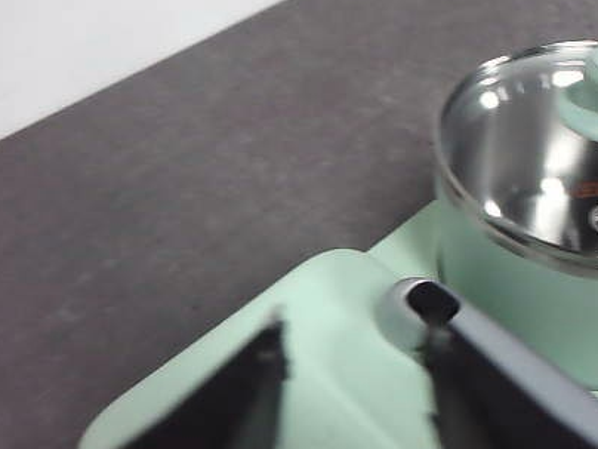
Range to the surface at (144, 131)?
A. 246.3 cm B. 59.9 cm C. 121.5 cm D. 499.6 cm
B
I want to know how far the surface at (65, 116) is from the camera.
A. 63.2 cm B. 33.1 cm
A
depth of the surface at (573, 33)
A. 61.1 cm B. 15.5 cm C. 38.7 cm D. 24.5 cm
A
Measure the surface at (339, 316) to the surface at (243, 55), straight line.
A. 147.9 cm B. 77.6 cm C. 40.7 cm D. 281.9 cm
C
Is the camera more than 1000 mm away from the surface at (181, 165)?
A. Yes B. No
B
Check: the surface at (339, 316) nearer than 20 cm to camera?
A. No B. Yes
A
